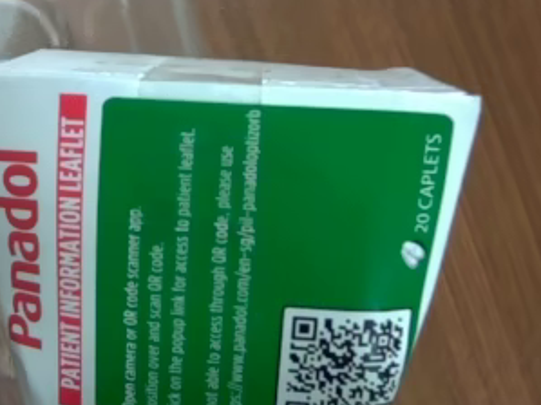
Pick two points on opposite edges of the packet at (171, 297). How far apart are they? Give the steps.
Real size ≈ 4.5 cm
Edge pixels: (0, 295), (429, 302)
Size in the image = √((429 − 0)² + (302 − 295)²) = 429 px
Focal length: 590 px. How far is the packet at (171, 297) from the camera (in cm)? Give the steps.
Distance = focal length × real size ÷ size in the image = 590 × 4.5 ÷ 429 = 6.2 cm
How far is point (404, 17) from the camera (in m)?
0.317
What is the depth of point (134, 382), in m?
0.063
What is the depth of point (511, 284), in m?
0.325
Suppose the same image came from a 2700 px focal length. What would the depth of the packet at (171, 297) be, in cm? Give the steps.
Distance = focal length × real size ÷ size in the image = 2700 × 4.5 ÷ 429 = 28.3 cm
